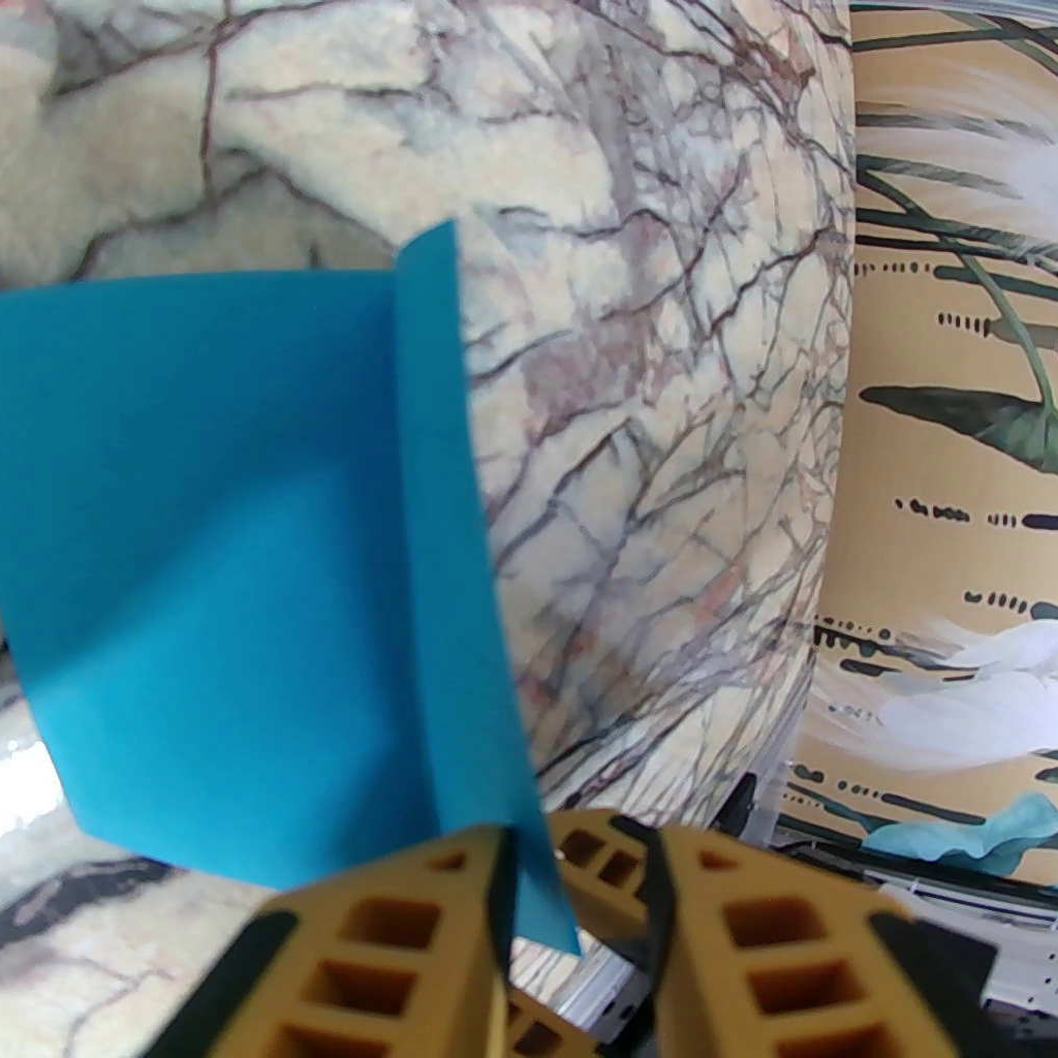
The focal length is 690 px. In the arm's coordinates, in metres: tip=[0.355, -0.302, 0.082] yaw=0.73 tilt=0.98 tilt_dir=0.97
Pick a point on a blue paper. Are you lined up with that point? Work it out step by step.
Blue paper: at (240, 563)
Where the gripper would land if lowered vertically: (269, 681)
Gap right in the image ≈ -0.001 m
Gap up in the image ≈ 0.025 m
Image right, in the arm's axes = (cos(yaw), sin(yaw)) = (cos(0.73), sin(0.73)) = (0.745, 0.667)
Image up, in the arm's axes = (-sin(yaw), cos(yaw)) = (-0.667, 0.745)
Move = gap right · image right + gap up · image up = -0.001 · (0.745, 0.667) + 0.025 · (-0.667, 0.745) = (-0.017, 0.018) m
Target = tip + move = (0.355, -0.302) + (-0.017, 0.018) = (0.338, -0.284) m
Length of the move = √((-0.017)² + 0.018²) = 0.025 m
Lined up (within 0.02 m)? 0.025 ≥ 0.02, so no
